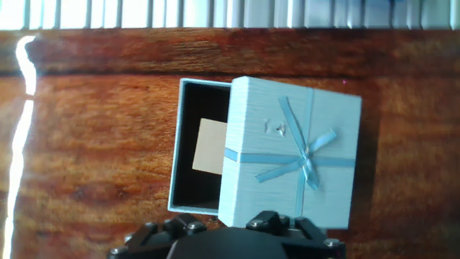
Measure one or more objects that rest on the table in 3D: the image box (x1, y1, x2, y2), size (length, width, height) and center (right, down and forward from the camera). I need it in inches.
open blue gift box: [168, 77, 362, 229]; [8.1, 5.9, 4.1]; [1.7, 1.0, 14.7] in

